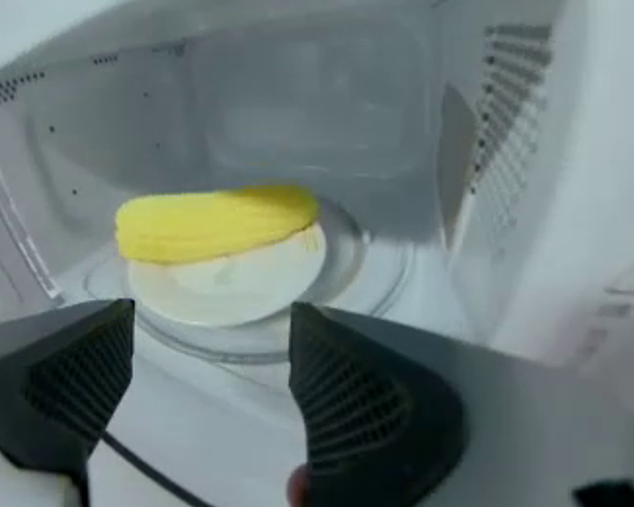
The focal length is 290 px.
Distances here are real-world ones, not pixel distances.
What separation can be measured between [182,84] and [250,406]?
345 mm

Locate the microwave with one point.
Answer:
(525, 57)

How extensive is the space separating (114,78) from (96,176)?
10.2cm

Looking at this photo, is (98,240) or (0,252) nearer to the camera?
(0,252)

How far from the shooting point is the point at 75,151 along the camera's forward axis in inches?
7.36

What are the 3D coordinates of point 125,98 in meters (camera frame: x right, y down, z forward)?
(-0.188, -0.151, 0.224)

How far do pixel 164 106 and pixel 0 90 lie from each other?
0.629ft

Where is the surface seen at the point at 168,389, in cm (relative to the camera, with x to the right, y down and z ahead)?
(-9.0, 9.6, 18.2)

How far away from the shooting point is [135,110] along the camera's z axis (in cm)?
24.1

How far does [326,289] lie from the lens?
215mm

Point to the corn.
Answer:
(217, 221)

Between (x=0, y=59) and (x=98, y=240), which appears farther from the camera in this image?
(x=98, y=240)

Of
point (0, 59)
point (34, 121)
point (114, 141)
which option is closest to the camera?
point (0, 59)

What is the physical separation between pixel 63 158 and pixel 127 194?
0.275 ft

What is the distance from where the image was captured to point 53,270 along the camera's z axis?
19.4 cm

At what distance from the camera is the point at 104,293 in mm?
193

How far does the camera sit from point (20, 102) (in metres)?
0.12

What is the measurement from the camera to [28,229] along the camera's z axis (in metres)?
0.17

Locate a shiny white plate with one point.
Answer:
(221, 279)

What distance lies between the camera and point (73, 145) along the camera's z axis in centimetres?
18.3
